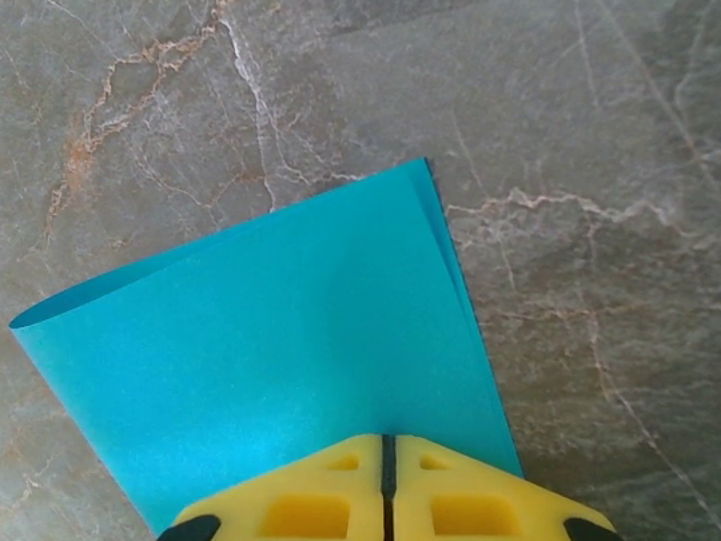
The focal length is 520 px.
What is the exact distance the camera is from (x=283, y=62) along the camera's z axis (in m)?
0.08

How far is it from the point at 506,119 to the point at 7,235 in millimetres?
155

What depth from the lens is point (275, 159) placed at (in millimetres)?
90

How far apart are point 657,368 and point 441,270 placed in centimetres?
3.1

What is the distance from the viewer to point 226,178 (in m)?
0.10

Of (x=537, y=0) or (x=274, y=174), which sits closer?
(x=537, y=0)

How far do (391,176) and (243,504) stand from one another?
1.91 inches

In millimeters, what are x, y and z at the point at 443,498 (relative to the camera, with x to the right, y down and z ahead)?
(11, 31, 70)

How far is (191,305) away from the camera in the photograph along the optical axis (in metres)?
0.10

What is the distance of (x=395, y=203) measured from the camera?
76 millimetres

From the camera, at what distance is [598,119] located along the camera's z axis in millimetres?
59

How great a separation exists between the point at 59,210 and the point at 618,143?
13.4 cm

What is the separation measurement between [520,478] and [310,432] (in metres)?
0.04

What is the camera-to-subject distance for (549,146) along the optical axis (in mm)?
64

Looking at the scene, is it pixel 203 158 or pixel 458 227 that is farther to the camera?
pixel 203 158

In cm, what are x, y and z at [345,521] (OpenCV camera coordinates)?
(-0.2, 3.4, 7.1)

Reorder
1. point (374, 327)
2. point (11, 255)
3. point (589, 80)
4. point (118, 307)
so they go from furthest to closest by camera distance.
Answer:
point (11, 255), point (118, 307), point (374, 327), point (589, 80)

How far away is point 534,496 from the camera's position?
6.8cm

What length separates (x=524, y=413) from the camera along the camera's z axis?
7.6 cm

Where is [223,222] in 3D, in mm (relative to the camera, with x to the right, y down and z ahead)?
(-26, -9, 103)

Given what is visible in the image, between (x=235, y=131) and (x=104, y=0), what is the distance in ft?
0.14

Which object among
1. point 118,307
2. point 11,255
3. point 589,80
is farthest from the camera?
point 11,255

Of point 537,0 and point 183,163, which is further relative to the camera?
point 183,163
